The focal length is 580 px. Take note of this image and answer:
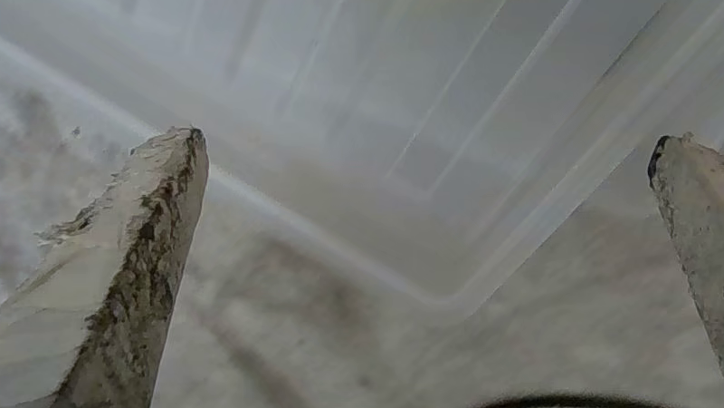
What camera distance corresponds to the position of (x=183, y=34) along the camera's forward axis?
0.831 feet

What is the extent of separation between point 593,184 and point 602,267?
45 millimetres

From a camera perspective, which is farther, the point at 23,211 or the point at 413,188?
the point at 23,211

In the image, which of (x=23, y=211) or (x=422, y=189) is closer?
(x=422, y=189)

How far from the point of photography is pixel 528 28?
210 mm

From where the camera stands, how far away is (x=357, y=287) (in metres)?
0.314

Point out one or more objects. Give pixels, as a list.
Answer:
- thin black cable (576, 403)

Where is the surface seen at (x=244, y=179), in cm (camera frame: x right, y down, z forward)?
(-5.8, -1.3, 29.0)

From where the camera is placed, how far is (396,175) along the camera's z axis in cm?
26.2

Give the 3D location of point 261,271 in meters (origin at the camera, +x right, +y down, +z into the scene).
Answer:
(-0.056, 0.038, 0.330)

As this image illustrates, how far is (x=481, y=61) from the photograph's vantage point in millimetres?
222

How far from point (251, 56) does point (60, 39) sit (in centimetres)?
9.8

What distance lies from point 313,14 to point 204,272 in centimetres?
17.8

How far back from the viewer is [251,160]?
28.2 cm

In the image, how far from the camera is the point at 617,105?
0.710ft

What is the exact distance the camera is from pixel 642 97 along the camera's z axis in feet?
0.696

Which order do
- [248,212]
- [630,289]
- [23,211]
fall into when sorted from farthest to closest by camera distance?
[23,211]
[248,212]
[630,289]

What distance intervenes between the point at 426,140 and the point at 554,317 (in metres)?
0.113
